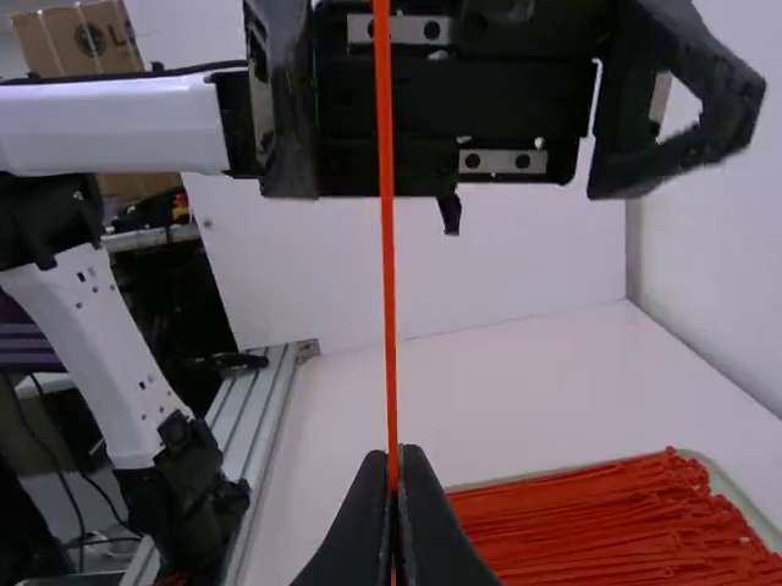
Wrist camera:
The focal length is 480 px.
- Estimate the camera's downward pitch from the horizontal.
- approx. 23 degrees
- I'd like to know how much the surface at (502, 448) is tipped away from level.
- approx. 0 degrees
